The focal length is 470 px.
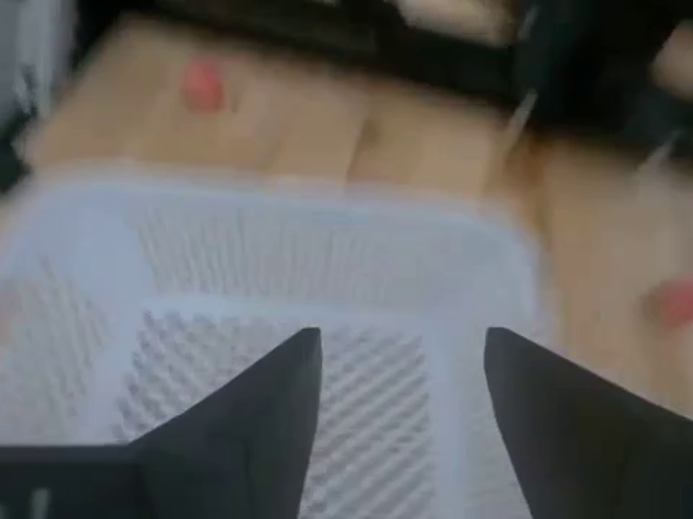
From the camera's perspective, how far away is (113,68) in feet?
1.10

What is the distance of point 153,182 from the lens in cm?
19.7

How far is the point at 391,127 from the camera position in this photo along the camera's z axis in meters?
0.33

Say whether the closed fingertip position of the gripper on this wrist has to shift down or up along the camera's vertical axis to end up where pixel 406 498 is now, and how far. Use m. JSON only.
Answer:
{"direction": "down", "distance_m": 0.088}

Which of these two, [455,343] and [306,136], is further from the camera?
[306,136]

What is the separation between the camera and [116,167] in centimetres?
29.1

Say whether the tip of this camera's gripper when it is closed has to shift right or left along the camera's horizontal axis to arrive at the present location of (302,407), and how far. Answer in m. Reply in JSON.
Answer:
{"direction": "left", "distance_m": 0.023}

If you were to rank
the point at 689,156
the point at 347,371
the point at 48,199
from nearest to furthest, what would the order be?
the point at 48,199 → the point at 347,371 → the point at 689,156

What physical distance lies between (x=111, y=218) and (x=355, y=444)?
14.8 centimetres

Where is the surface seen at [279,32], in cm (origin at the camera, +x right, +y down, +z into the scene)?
(-5.0, -17.2, 35.5)

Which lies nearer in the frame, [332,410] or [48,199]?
[48,199]

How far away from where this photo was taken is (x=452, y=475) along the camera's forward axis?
0.702 ft

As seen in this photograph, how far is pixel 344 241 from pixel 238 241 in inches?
1.95

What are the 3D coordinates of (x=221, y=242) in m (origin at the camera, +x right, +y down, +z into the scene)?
(-0.058, -0.008, 0.222)

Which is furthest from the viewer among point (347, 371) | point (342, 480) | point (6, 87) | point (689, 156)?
point (689, 156)

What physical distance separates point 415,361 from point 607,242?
162 millimetres

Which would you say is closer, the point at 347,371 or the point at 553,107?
the point at 347,371

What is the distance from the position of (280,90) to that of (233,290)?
0.554 ft

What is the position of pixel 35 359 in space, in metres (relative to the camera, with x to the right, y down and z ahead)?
(-0.119, 0.038, 0.182)

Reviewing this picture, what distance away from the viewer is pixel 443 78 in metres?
0.35

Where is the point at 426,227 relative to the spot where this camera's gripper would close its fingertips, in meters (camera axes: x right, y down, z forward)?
(0.019, -0.033, 0.090)

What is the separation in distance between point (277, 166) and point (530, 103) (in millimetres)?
186

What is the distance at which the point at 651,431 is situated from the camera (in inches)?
2.31

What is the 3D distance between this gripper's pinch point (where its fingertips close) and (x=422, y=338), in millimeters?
143

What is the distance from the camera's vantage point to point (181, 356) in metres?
0.23

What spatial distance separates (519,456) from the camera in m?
0.09

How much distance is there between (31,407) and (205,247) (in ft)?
0.30
